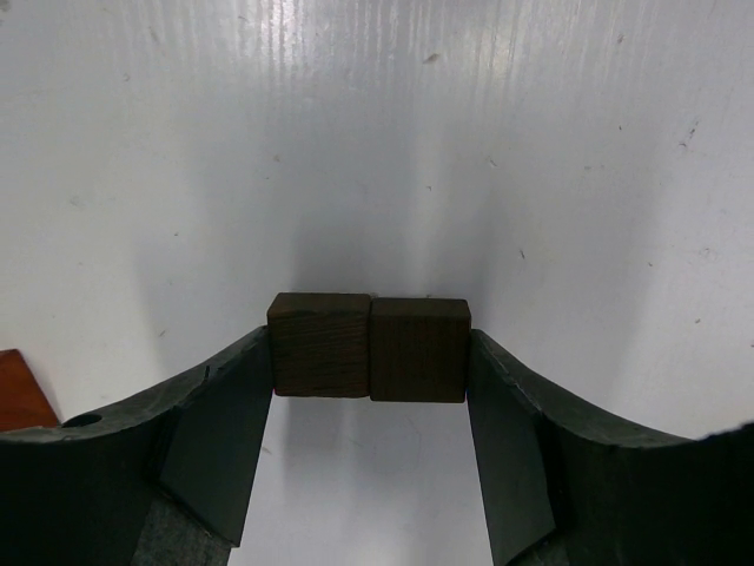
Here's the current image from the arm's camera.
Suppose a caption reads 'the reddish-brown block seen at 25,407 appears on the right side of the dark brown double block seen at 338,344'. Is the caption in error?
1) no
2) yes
2
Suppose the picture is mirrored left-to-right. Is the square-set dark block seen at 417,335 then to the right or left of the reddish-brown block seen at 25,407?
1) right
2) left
2
